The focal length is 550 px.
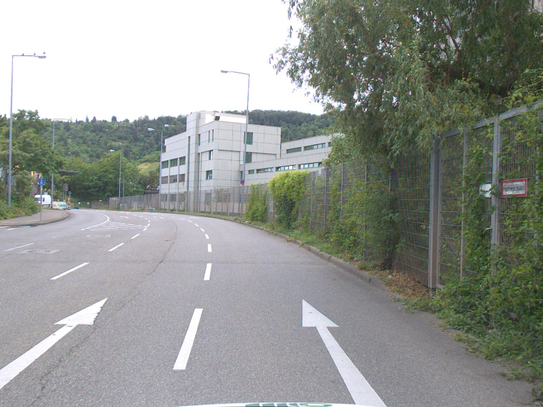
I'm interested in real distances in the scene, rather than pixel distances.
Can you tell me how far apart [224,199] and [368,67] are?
4182 cm

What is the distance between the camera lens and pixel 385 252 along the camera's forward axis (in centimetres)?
1193

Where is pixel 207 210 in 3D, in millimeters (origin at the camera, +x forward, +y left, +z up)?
(58164, 6854, -681)

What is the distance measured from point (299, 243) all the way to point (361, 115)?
9497mm

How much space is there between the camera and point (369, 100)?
11335 mm

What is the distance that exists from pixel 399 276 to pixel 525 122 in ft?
14.5

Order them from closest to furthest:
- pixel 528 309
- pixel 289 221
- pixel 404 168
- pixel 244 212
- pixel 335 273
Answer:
pixel 528 309 < pixel 404 168 < pixel 335 273 < pixel 289 221 < pixel 244 212

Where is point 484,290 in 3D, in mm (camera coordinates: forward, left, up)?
(7542, -2900, -1127)

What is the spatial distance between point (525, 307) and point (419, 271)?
4.60 metres

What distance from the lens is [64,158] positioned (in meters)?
58.7

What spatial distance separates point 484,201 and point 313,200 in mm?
13627

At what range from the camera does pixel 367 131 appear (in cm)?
1137

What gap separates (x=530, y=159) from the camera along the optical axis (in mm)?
6434

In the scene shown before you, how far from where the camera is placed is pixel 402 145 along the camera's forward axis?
939 centimetres

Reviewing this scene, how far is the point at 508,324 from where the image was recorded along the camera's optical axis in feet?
21.0

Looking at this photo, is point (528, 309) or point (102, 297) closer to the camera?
point (528, 309)

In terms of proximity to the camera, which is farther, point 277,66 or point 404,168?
point 404,168

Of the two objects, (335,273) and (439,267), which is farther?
(335,273)

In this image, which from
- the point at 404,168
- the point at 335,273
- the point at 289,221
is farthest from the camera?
the point at 289,221

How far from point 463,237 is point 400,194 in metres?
3.15

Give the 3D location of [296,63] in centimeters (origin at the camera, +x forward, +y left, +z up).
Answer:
(1097, -51, 267)

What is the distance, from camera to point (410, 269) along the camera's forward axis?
10937mm

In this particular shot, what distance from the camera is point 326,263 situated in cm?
1419
